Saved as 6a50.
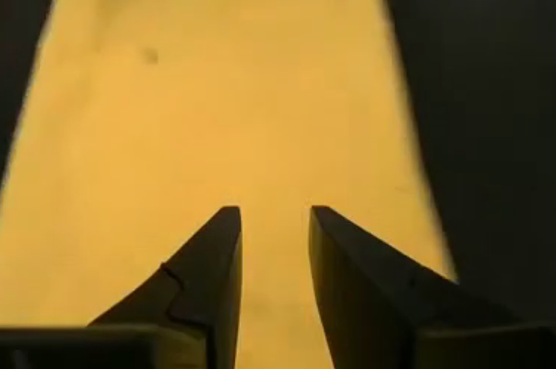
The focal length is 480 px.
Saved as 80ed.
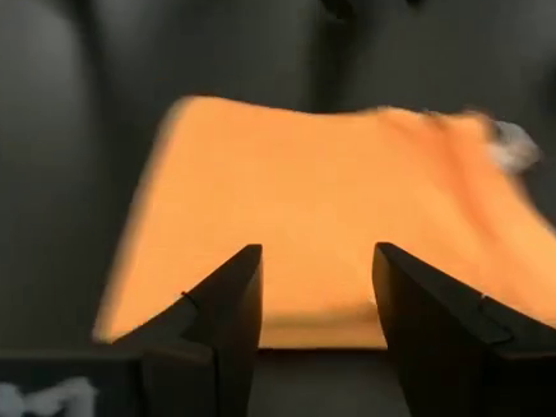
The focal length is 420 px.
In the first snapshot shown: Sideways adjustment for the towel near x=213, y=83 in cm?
The horizontal offset in the image from the tool tip to the towel near x=213, y=83 is 2.2 cm left.
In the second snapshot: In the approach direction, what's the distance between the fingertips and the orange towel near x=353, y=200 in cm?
Along the tool axis, the orange towel near x=353, y=200 sits beyond the tool tip by 10.9 cm.
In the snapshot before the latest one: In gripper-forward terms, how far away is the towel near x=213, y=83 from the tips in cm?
The forward distance from the fingertips along the gripper's axis to the towel near x=213, y=83 is 17.0 cm.
